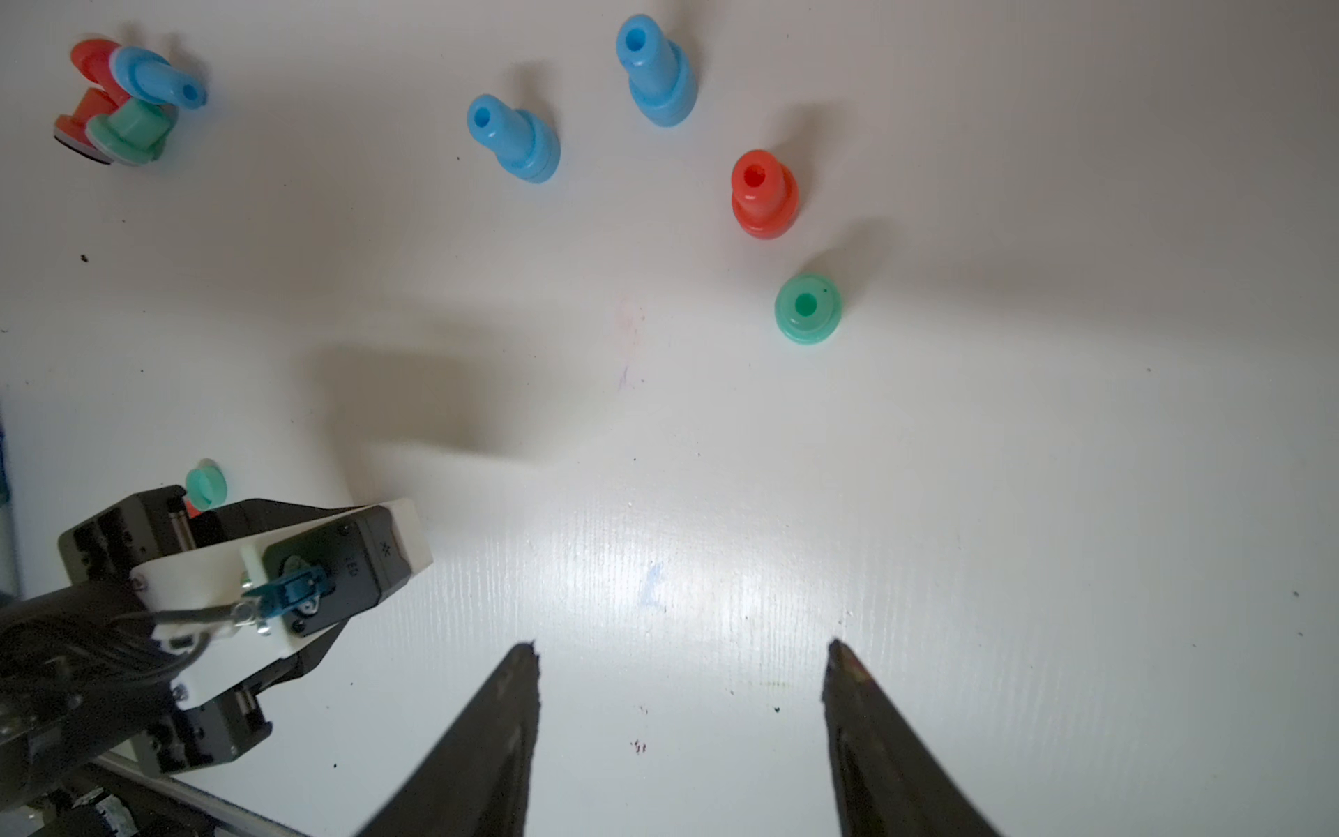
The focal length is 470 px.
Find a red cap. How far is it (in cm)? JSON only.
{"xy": [764, 187], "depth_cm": 16.3}
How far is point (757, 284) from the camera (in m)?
0.205
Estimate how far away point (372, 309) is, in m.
0.259
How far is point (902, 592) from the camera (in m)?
0.204
